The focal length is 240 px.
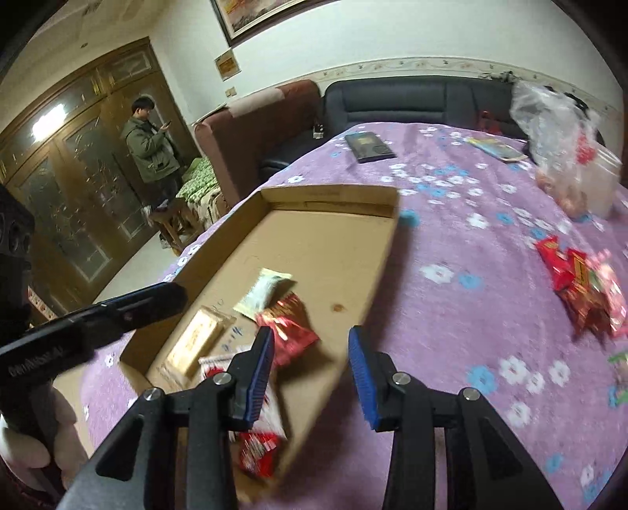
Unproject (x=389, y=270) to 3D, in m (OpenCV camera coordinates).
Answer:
(0.075, -0.001, 0.221)

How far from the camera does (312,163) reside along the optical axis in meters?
0.436

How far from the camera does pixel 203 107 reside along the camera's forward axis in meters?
2.213

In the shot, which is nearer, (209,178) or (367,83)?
(367,83)

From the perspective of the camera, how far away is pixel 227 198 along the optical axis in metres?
1.399

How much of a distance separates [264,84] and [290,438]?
93.56 inches

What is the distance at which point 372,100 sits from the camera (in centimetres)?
115.1

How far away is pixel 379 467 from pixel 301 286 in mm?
173

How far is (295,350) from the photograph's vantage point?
0.158m

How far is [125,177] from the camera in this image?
2.072 m

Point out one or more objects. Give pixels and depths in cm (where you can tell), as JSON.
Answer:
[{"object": "clear plastic bag", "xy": [557, 145]}, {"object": "pale golden bar", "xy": [196, 339], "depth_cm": 20.8}, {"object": "red foil packet", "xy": [289, 328], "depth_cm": 16.7}, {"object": "white packet", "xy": [265, 292], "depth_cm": 21.4}, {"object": "purple floral tablecloth", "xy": [451, 314], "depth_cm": 17.1}, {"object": "cardboard tray", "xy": [353, 255], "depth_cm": 24.6}]

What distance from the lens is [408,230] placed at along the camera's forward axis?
25.1 cm

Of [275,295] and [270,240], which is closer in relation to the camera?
[275,295]

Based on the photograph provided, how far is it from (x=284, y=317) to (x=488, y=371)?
0.160 metres

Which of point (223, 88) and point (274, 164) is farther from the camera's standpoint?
point (223, 88)

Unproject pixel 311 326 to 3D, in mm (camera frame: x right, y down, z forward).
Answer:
(1, 47, 200)

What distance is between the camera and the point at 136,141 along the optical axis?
1483 mm

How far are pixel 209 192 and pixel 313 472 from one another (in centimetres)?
178.2
